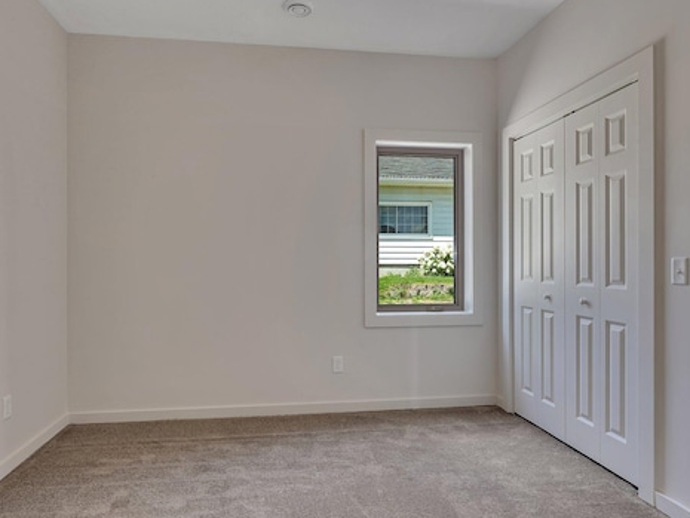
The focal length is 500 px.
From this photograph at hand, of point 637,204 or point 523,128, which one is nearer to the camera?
point 637,204

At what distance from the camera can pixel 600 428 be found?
2.81 meters

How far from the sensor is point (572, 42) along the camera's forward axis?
3036 millimetres

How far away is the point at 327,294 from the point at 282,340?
47cm

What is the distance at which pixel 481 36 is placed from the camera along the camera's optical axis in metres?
3.58

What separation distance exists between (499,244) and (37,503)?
132 inches

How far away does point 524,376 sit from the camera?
362 cm

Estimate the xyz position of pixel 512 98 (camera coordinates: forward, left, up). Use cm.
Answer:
(374, -124, 119)

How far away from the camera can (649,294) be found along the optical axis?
2.39 meters

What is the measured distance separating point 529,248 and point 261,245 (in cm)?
190

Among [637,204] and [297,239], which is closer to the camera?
[637,204]

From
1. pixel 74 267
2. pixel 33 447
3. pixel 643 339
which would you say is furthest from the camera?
pixel 74 267

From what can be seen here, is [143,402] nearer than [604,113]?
No

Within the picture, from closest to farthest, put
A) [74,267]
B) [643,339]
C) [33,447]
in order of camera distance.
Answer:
1. [643,339]
2. [33,447]
3. [74,267]

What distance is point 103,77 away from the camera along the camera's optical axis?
11.4ft

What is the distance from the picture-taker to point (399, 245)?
13.2 ft

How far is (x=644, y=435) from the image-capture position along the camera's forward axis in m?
2.43

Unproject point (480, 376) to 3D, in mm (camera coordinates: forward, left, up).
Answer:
(3982, -1056, -919)

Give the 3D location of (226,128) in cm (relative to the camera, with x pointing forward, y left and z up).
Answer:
(360, 87, 95)

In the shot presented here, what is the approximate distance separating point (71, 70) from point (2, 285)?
5.55 feet

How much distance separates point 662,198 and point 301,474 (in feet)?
7.34

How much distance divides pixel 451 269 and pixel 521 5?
1939mm

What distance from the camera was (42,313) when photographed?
3.04 m
